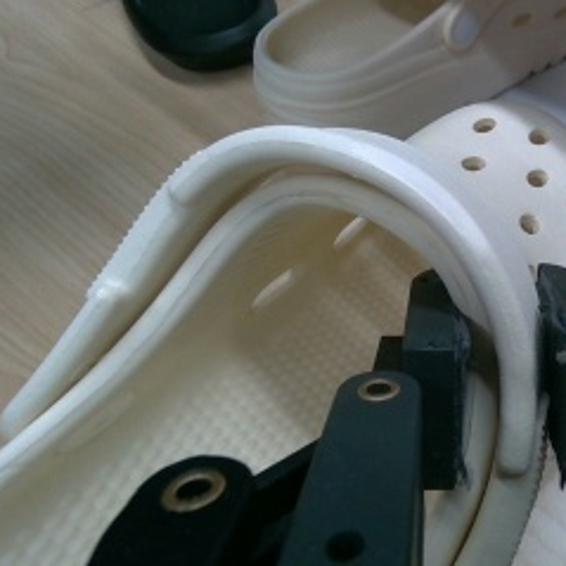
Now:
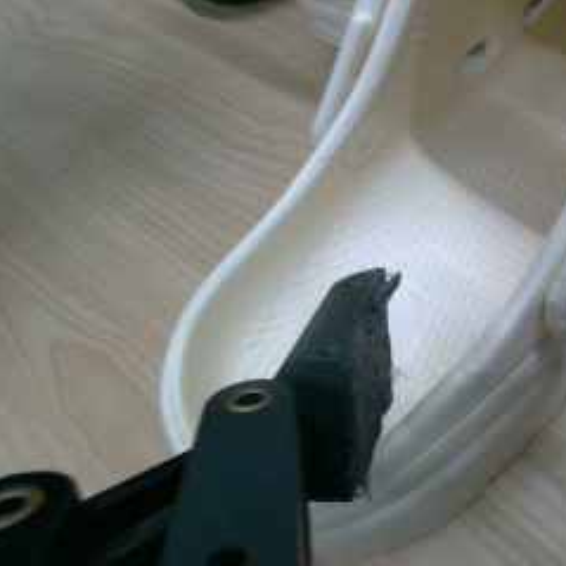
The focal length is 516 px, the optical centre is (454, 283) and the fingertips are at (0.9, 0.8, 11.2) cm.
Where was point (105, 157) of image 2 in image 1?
[58, 200]
